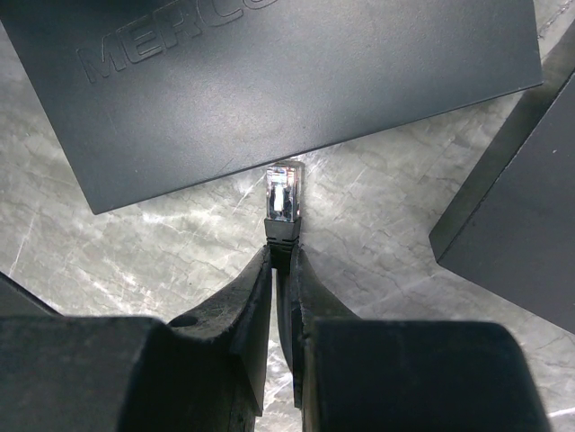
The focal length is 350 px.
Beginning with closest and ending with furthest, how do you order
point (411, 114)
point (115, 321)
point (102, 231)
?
1. point (115, 321)
2. point (411, 114)
3. point (102, 231)

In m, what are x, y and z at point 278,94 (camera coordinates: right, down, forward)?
(-0.005, -0.036, 0.108)

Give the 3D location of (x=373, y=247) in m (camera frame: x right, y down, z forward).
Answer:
(0.032, 0.014, 0.145)

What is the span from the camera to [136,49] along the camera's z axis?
113mm

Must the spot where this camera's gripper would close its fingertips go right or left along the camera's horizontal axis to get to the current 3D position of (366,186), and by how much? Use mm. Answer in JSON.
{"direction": "right", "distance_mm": 33}

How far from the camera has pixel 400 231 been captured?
0.459 feet

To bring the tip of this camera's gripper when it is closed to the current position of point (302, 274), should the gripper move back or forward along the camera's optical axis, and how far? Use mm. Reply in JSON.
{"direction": "back", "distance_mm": 38}

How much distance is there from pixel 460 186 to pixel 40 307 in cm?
23.0

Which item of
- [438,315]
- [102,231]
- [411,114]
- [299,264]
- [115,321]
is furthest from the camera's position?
[102,231]

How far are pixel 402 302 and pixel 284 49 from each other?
109 millimetres

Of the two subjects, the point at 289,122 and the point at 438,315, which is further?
the point at 438,315

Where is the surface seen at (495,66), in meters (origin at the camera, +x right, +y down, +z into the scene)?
(0.053, -0.039, 0.093)

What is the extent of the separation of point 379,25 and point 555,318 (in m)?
0.105

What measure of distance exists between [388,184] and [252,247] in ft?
0.213

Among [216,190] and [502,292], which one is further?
[216,190]

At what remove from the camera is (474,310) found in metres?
0.143

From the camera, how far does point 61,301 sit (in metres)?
0.199

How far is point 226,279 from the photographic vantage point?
6.58 inches

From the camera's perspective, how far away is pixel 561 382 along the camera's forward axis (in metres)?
0.145

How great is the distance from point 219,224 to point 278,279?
0.044 metres

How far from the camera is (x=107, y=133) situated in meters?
0.125

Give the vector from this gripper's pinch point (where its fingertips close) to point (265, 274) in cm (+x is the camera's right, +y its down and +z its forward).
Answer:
(-0.4, 0.1, -3.4)

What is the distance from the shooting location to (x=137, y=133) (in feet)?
0.403

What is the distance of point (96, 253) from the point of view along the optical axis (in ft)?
0.594

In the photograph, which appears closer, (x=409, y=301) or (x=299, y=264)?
(x=299, y=264)

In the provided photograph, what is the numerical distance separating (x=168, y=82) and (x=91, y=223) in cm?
9.8

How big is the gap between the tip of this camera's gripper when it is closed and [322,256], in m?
0.017
